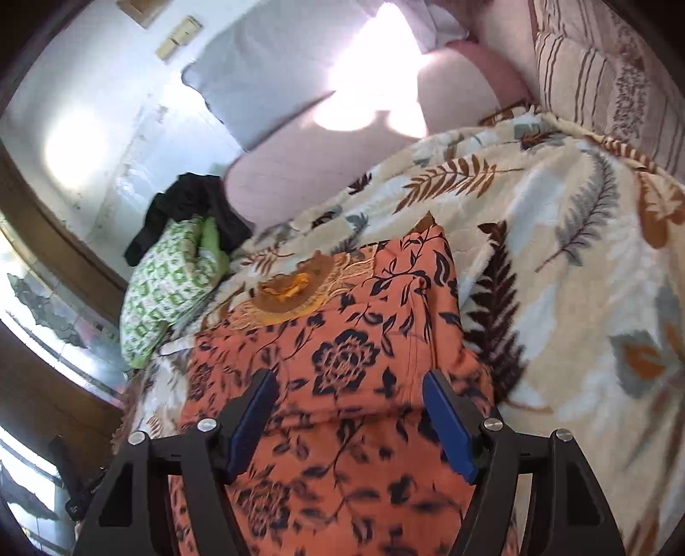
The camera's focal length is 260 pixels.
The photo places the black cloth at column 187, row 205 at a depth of 56.7cm.
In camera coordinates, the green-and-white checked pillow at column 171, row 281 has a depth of 51.2cm.
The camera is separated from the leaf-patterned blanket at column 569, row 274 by 17.9cm.
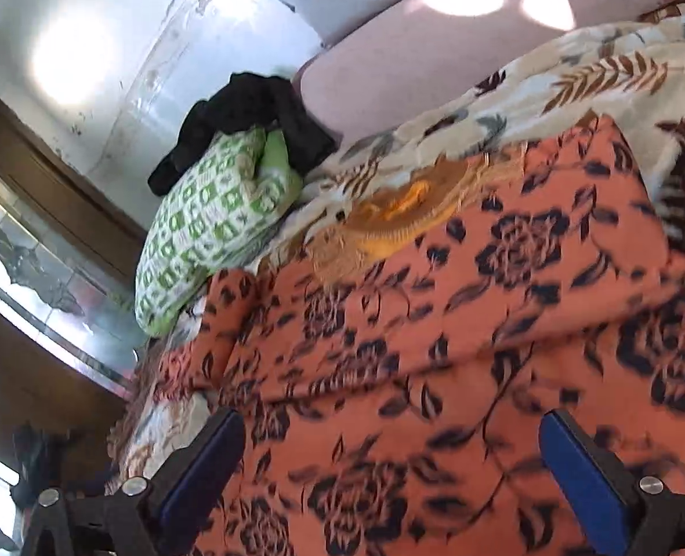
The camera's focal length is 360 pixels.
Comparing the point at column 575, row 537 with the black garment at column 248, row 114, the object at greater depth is the black garment at column 248, row 114.
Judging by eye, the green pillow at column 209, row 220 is 59.3cm from the camera.
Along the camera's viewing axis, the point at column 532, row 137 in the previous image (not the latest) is 29.2cm out.
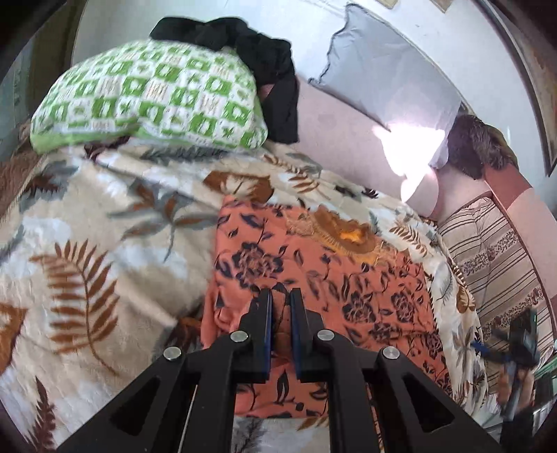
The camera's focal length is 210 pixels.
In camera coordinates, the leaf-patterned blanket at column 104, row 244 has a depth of 20.4cm.
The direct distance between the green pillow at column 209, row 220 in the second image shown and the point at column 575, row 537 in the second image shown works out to 63.4cm.
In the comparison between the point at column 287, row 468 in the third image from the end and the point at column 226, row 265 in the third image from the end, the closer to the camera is the point at column 287, row 468 in the third image from the end.
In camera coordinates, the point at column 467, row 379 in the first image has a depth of 18.0cm.
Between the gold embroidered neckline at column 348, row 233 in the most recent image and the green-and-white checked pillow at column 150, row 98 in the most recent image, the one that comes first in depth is the green-and-white checked pillow.
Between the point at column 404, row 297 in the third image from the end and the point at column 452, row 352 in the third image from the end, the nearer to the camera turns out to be the point at column 452, row 352 in the third image from the end.
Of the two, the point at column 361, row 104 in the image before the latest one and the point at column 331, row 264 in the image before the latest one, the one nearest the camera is the point at column 331, row 264 in the image before the latest one.
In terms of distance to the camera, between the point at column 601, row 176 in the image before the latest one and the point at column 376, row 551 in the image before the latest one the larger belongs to the point at column 601, row 176 in the image before the latest one.
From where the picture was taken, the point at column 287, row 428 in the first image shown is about 24.7cm away.
